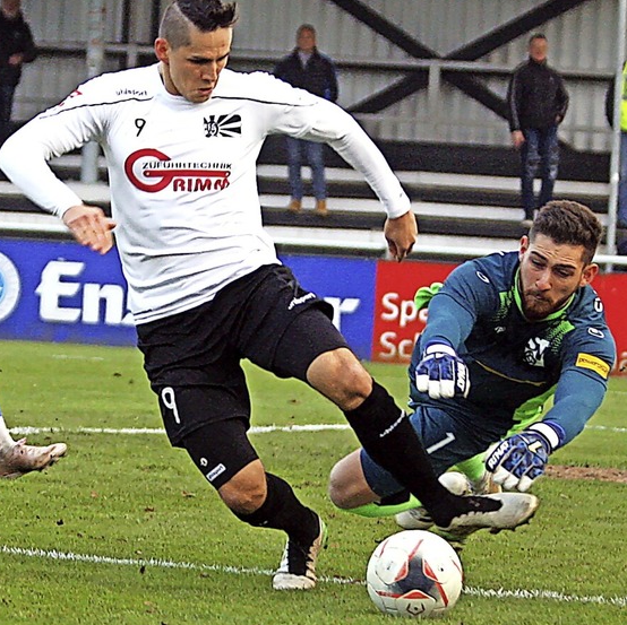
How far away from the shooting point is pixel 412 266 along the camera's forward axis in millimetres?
15636

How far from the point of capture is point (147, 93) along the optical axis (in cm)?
574

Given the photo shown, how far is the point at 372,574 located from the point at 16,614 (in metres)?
1.18

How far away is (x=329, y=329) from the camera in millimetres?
5550

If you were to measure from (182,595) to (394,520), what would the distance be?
6.77 ft

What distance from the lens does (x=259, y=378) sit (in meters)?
14.6

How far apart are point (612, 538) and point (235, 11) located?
2.93 meters

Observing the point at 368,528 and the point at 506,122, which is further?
the point at 506,122

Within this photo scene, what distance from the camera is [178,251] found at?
5672 millimetres

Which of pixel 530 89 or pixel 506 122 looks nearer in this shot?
pixel 530 89

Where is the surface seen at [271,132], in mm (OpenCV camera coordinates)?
(-158, -669, 5914)

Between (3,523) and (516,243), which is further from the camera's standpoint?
(516,243)

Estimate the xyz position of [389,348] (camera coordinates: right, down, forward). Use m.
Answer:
(0.76, 0.36, 15.72)

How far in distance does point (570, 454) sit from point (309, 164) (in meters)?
11.6

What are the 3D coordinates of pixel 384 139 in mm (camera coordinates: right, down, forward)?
(1097, -2684, 24624)

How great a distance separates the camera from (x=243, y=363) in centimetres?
1561

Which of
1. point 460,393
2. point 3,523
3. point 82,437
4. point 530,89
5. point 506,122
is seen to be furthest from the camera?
point 506,122

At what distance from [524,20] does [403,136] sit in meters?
2.56

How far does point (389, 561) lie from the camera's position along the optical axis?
17.4 feet

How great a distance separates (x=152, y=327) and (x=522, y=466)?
4.94 ft

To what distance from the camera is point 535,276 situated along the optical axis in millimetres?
5852

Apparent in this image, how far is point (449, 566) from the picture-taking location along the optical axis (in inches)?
208

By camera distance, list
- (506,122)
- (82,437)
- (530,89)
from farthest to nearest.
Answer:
(506,122), (530,89), (82,437)
